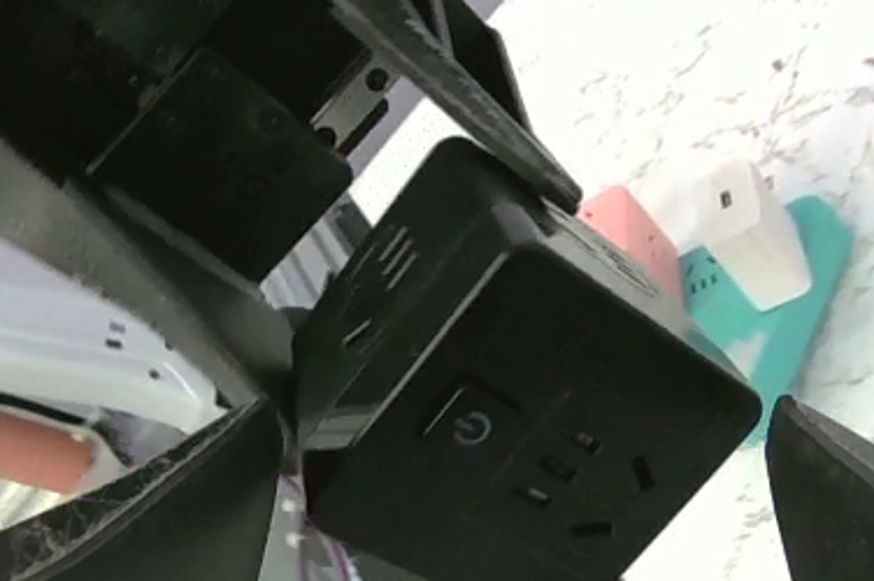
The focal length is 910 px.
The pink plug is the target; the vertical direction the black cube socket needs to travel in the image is up.
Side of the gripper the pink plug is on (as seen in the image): right
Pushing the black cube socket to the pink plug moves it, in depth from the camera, farther
